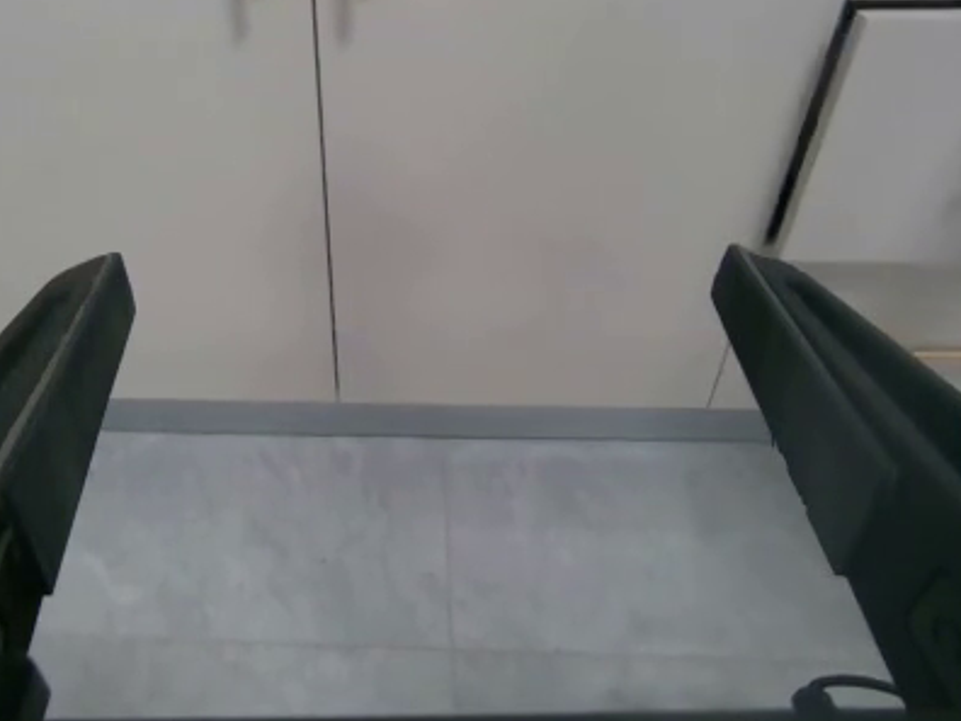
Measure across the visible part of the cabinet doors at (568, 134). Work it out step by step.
Real span ≈ 39.8 cm
Endpoints: (326, 134), (792, 134)
Span in the image = 792 - 326 = 466 px
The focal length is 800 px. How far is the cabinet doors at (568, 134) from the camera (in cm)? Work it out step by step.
Depth = focal length × real span / span in the image = 800 × 39.8 / 466 = 68.3 cm
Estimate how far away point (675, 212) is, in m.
0.725
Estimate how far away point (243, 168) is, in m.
0.717
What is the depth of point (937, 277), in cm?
77.3
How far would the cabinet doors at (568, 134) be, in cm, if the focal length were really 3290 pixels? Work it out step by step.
Depth = focal length × real span / span in the image = 3290 × 39.8 / 466 = 281.0 cm
